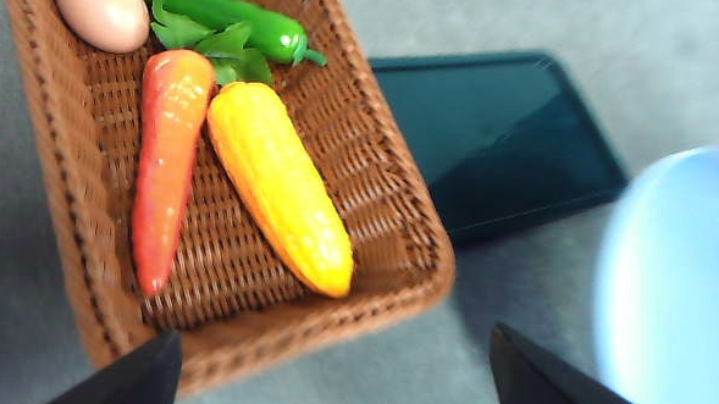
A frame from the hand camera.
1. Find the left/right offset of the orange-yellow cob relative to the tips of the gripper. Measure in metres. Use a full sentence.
The lateral shift required before the jaws line up with the orange-yellow cob is 0.034 meters to the left.
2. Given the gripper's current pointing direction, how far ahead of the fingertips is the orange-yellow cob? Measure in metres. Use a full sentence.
In the gripper's forward direction, the gap from the tips to the orange-yellow cob measures 0.187 meters.
